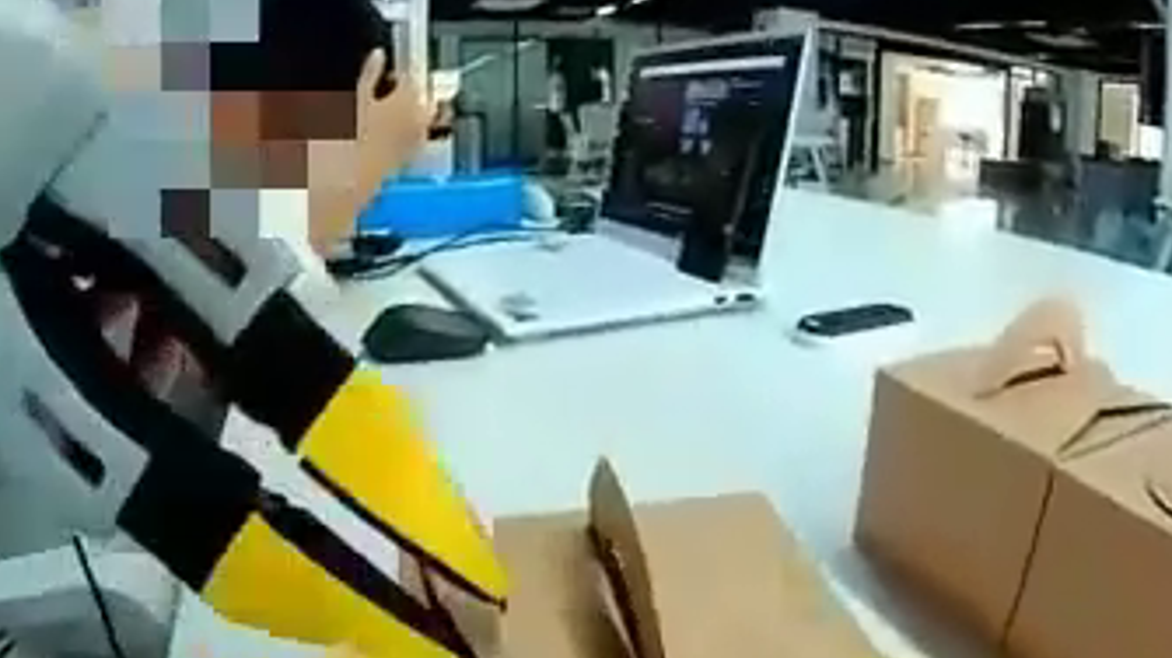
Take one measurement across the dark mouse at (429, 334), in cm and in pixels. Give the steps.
Actual size ≈ 9.7 cm
Edges: (365, 334), (488, 334)
Apparent size = 488 − 365 = 123 px
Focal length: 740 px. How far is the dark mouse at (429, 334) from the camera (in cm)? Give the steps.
Depth = focal length × actual size ÷ apparent size = 740 × 9.7 ÷ 123 = 58.4 cm
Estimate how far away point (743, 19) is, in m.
5.454
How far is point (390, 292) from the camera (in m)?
0.738
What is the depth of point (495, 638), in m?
0.155
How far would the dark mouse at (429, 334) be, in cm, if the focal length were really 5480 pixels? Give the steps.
Depth = focal length × actual size ÷ apparent size = 5480 × 9.7 ÷ 123 = 432.2 cm
